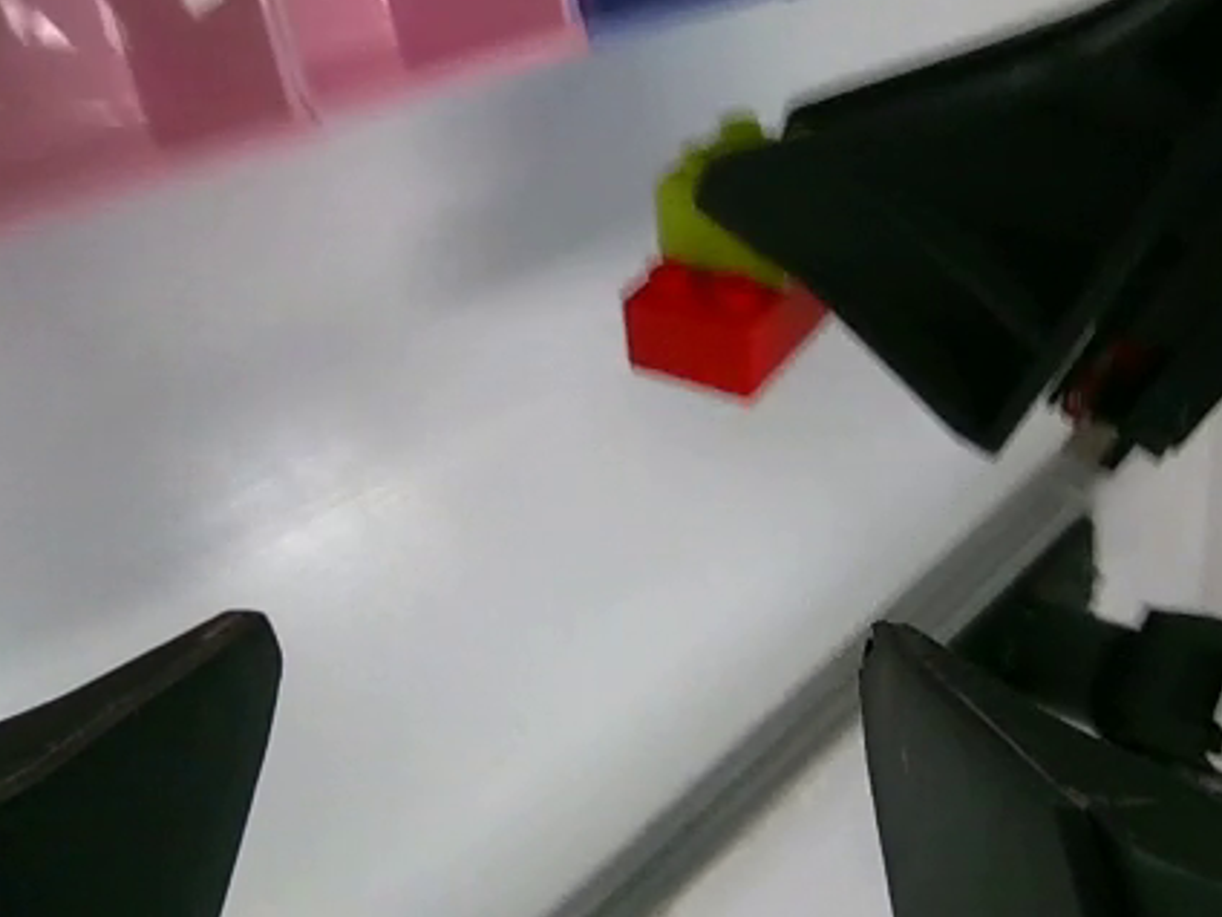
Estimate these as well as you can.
> Judging by the image, how wide do you think the red lego at (x=724, y=333) is?
1. 2.4 cm 2. 4.3 cm
1. 2.4 cm
> The red lego at (x=724, y=333) is how far from the small yellow-green lego at (x=693, y=240)?
1. 4.8 cm 2. 2.3 cm
2. 2.3 cm
> What would a ruler say the red lego at (x=724, y=333) is, lengthwise?
1. 3.8 cm 2. 1.1 cm 3. 2.0 cm 4. 6.9 cm
1. 3.8 cm
